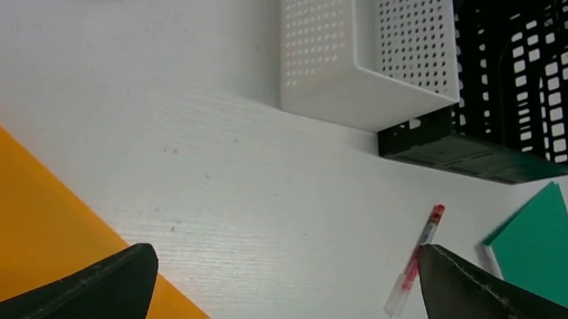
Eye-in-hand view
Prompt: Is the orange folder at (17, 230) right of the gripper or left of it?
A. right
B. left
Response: B

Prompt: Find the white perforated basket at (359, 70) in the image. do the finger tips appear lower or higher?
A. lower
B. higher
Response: A

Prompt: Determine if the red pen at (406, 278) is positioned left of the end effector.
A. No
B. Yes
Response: A

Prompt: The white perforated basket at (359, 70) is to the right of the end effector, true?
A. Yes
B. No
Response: A

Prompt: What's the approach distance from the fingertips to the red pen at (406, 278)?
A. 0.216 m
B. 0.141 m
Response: B

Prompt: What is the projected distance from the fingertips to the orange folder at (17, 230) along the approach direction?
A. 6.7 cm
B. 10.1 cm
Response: A

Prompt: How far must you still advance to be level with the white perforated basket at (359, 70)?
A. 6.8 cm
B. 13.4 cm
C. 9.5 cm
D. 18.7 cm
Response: D

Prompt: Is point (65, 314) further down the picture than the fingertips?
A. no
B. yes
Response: B

